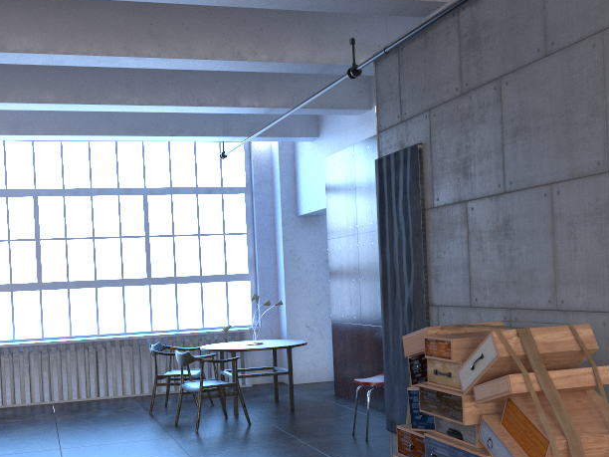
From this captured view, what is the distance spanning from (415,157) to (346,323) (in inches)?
195

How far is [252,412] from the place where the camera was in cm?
1038

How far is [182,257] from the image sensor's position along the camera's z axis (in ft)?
43.1

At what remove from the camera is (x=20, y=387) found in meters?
12.1

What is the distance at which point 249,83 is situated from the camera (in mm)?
9808

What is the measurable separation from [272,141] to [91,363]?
4.22 m

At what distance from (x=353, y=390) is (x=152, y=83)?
174 inches

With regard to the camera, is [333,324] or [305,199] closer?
[333,324]

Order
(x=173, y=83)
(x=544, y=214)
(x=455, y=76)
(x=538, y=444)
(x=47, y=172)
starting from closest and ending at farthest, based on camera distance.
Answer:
(x=538, y=444)
(x=544, y=214)
(x=455, y=76)
(x=173, y=83)
(x=47, y=172)

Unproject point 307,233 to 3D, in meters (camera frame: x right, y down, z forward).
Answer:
(0.05, 0.08, 13.21)

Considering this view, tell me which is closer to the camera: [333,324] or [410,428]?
[410,428]

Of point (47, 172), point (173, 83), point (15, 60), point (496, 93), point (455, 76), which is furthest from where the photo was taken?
point (47, 172)

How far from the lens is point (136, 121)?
37.3ft

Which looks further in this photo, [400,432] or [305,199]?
[305,199]

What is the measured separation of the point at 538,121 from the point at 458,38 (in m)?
1.16

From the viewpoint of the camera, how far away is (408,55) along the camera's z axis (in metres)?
6.63

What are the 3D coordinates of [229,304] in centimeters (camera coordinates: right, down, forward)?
(-113, 115, 1331)

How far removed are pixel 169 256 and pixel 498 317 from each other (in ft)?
27.4

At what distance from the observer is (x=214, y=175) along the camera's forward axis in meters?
13.4

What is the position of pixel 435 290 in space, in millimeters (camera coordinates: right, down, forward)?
(935, 441, 6255)

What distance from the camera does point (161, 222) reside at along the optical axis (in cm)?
1310

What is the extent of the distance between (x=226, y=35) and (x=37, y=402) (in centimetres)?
667

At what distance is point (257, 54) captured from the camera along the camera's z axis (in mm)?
7776
